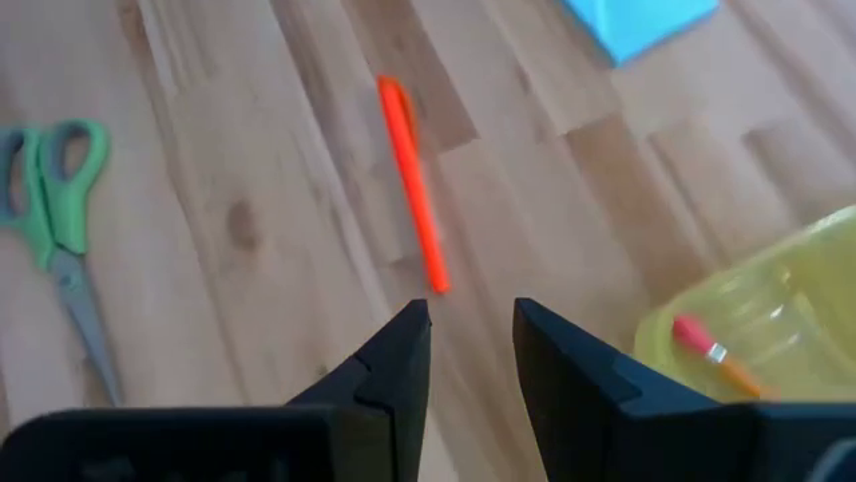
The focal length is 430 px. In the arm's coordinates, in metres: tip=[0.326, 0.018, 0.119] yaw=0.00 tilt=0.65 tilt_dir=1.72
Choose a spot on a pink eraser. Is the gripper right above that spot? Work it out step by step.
Pink eraser: pixel (690, 334)
Where the gripper would land: (485, 342)
Error right in the image ≈ 0.106 m
Error up in the image ≈ 0.004 m
Image right, in the arm's axes = (cos(yaw), sin(yaw)) = (cos(0.00), sin(0.00)) = (1.000, 0.000)
Image up, in the arm's axes = (-sin(yaw), cos(yaw)) = (0.000, 1.000)
Move = error right × image right + error up × image up = 0.106 × (1.000, 0.000) + 0.004 × (0.000, 1.000) = (0.106, 0.004) m
New position = tip + move = (0.326, 0.018) + (0.106, 0.004) = (0.432, 0.022) m
Distance to move = √(0.106² + 0.004²) = 0.106 m
Lined up (within 0.02 m)? 0.106 ≥ 0.02, so no
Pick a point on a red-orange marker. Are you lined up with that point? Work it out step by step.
Red-orange marker: pixel (396, 105)
Where the gripper would land: (485, 342)
Error right in the image ≈ -0.049 m
Error up in the image ≈ 0.139 m
Image right, in the arm's axes = (cos(yaw), sin(yaw)) = (cos(0.00), sin(0.00)) = (1.000, 0.000)
Image up, in the arm's axes = (-sin(yaw), cos(yaw)) = (0.000, 1.000)
Move = error right × image right + error up × image up = -0.049 × (1.000, 0.000) + 0.139 × (0.000, 1.000) = (-0.049, 0.139) m
New position = tip + move = (0.326, 0.018) + (-0.049, 0.139) = (0.277, 0.157) m
Distance to move = √((-0.049)² + 0.139²) = 0.147 m
Lined up (within 0.02 m)? 0.147 ≥ 0.02, so no
